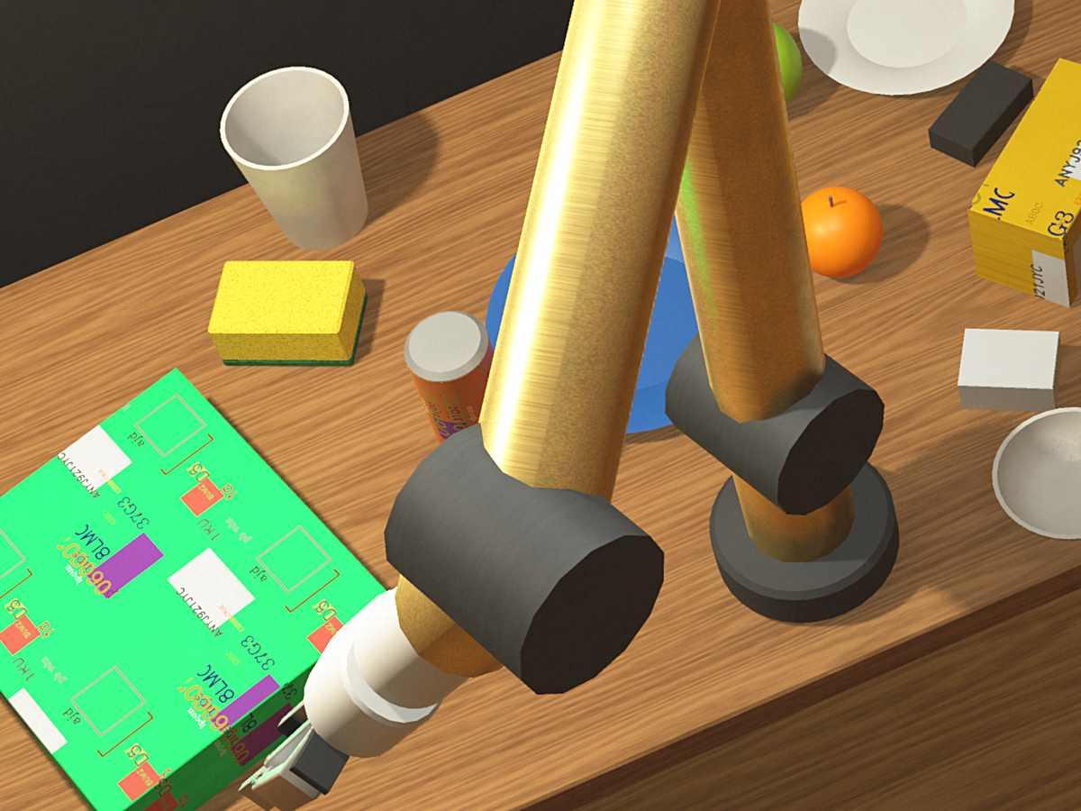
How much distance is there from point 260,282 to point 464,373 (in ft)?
0.81

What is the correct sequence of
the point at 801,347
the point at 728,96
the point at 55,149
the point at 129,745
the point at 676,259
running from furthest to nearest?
the point at 55,149
the point at 676,259
the point at 129,745
the point at 801,347
the point at 728,96

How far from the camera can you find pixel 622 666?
74.84 inches

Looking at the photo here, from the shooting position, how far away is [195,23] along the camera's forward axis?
2.22m

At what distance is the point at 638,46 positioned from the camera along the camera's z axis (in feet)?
4.63

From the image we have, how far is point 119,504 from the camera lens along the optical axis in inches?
78.15

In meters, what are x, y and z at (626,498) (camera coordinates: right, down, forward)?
(0.055, 0.059, 1.970)

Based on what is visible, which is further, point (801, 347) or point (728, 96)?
point (801, 347)

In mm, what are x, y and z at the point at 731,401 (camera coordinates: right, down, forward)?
(107, -2, 1753)

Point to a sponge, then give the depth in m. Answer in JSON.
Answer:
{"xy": [288, 313], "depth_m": 2.059}

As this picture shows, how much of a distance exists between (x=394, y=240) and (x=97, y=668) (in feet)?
1.27

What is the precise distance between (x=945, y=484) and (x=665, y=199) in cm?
56.8

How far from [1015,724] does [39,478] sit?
0.97 metres

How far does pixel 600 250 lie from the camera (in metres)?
1.39

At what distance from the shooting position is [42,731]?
1.90m

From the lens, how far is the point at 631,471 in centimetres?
198.1

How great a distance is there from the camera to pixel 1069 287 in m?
1.97

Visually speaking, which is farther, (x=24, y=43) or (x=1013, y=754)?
(x=1013, y=754)

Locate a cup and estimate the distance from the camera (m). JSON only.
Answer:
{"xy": [291, 134], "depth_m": 2.134}
